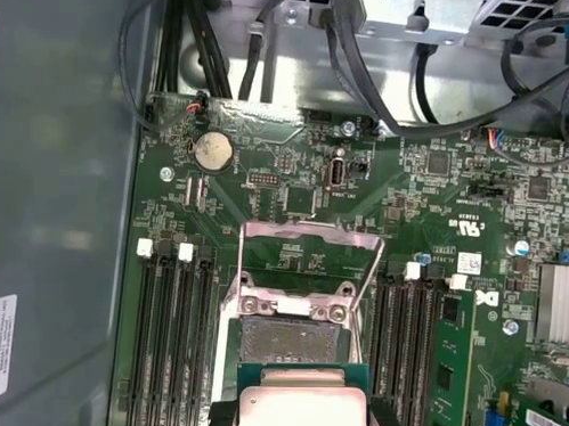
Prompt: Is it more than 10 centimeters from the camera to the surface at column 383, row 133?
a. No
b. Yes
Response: b. Yes

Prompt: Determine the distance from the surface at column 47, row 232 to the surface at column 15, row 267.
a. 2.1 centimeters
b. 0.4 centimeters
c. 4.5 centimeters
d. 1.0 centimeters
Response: a. 2.1 centimeters

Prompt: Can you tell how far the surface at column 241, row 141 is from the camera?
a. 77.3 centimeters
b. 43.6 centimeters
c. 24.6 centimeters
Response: c. 24.6 centimeters

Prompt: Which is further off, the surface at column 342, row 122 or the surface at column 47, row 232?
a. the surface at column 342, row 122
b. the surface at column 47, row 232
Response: a. the surface at column 342, row 122

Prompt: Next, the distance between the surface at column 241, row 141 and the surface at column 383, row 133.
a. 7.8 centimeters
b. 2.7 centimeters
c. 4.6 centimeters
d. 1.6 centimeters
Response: a. 7.8 centimeters

